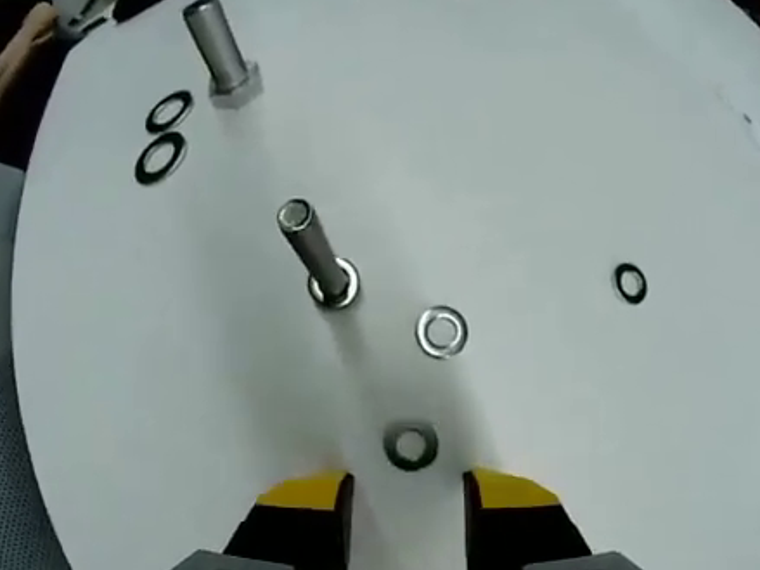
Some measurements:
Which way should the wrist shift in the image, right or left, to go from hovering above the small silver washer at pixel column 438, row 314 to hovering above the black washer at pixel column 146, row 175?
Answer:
Left.
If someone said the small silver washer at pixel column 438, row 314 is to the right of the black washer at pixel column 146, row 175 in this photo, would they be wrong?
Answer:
No.
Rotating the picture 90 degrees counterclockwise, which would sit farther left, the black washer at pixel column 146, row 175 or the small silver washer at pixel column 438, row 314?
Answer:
The black washer.
